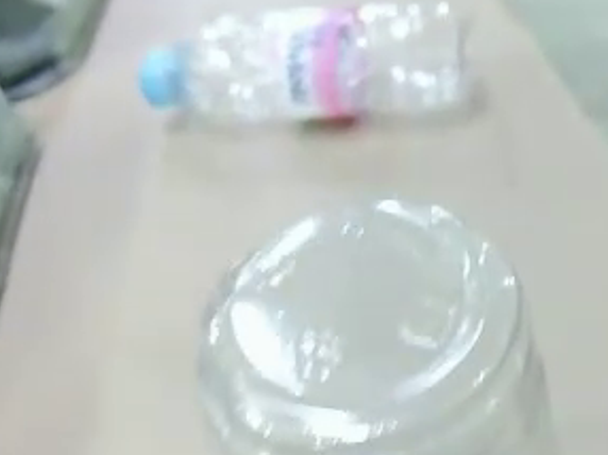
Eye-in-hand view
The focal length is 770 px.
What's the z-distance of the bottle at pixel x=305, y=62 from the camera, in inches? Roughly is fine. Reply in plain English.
The distance between the lens and the bottle at pixel x=305, y=62 is 14 in.

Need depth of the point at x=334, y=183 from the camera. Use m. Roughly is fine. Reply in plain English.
The estimated depth of the point at x=334, y=183 from the camera is 0.34 m.

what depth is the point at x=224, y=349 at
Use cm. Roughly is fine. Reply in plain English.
The z-distance from the camera to the point at x=224, y=349 is 13 cm.

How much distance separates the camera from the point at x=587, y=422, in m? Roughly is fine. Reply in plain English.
The range from the camera to the point at x=587, y=422 is 0.22 m.

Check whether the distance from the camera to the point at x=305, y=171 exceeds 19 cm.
yes

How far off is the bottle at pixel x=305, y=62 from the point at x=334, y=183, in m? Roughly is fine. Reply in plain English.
In the real scene, the point at x=334, y=183 and the bottle at pixel x=305, y=62 are separated by 0.06 m, point to point.

